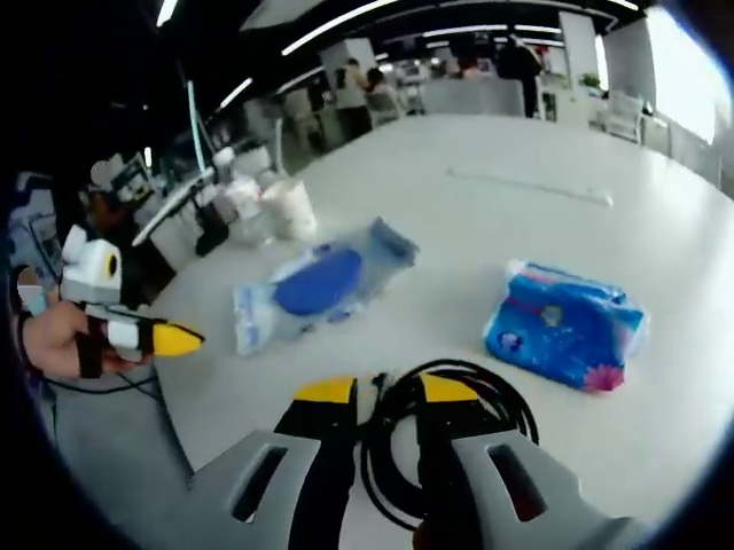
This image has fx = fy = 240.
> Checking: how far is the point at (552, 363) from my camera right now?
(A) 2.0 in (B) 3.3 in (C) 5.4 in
C
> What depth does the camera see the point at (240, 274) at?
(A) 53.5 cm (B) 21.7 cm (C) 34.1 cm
C
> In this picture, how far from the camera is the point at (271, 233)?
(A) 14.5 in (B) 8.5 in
A
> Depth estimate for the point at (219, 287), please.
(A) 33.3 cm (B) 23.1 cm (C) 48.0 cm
A
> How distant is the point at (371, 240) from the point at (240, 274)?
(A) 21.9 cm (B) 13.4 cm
A
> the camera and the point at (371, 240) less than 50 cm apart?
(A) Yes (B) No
A
